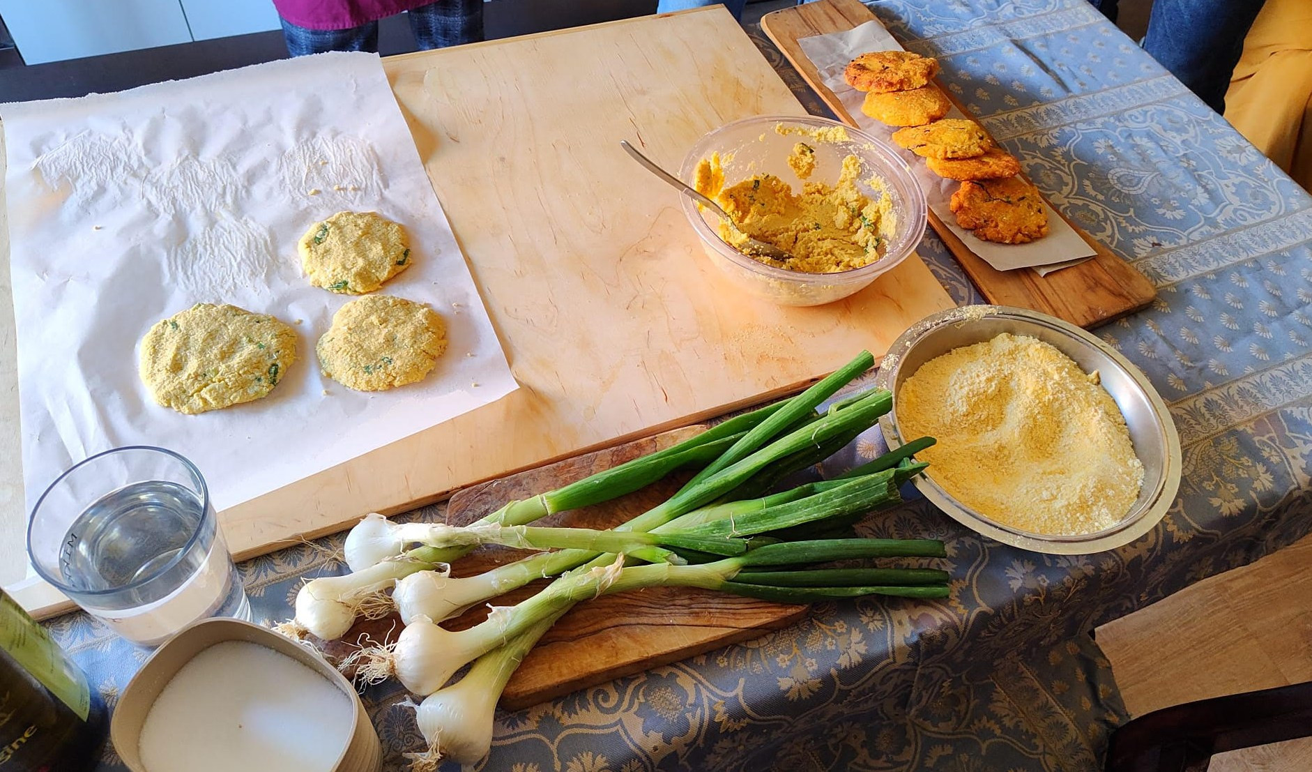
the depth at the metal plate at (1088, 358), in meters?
roughly 0.612 m
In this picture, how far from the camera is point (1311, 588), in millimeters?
roughly 871 mm
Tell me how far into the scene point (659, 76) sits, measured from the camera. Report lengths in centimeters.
roughly 83.1 cm
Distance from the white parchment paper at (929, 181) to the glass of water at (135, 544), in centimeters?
roughly 59.4 cm
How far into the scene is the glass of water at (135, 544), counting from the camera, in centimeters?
roughly 48.6 cm
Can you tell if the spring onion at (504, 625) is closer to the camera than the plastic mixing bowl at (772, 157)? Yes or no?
yes
